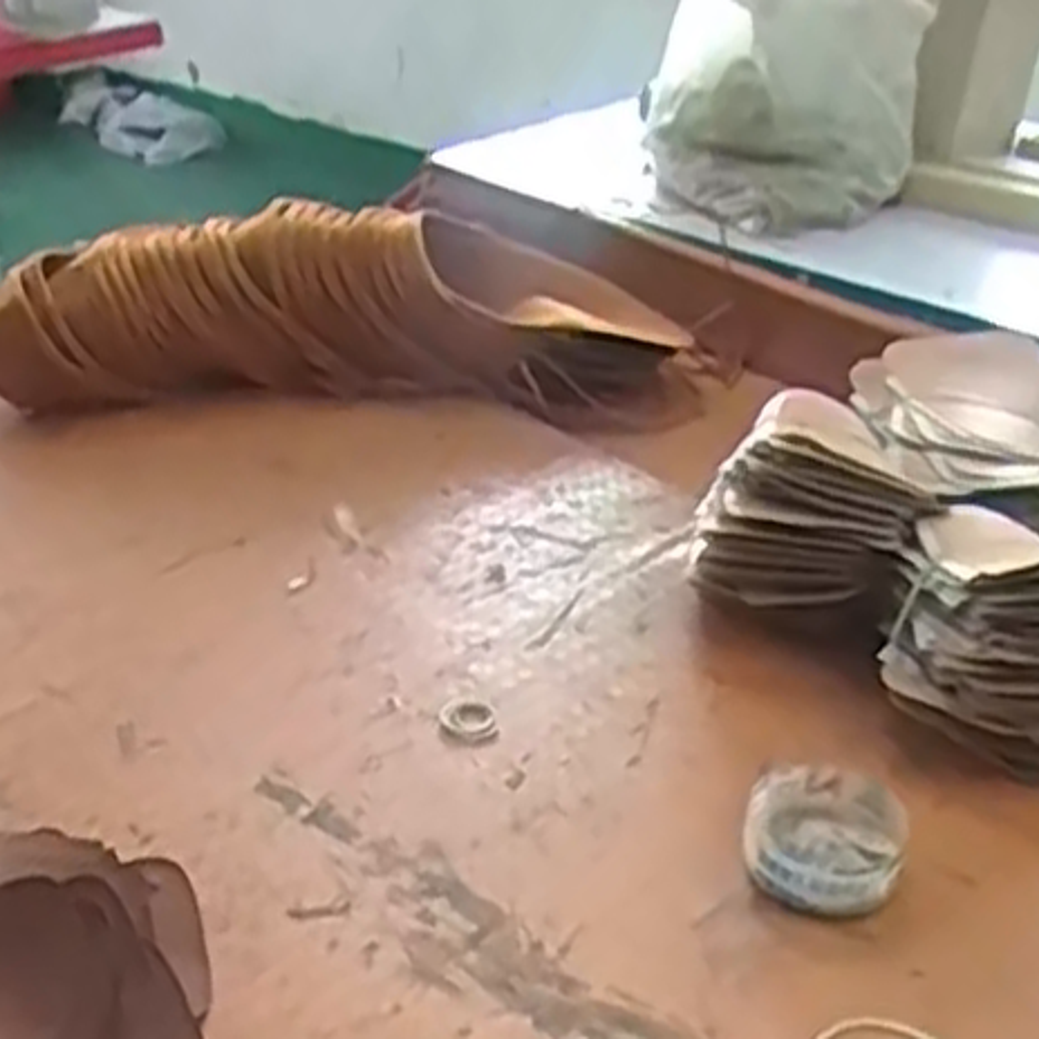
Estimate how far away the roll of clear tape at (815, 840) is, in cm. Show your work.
Edges: (741, 838), (907, 838)
Physical size ~ 7.1 cm
Apparent size = 907 - 741 = 166 px
Focal length ~ 1430 px
Depth = focal length * physical size / apparent size = 1430 * 7.1 / 166 = 61.2 cm
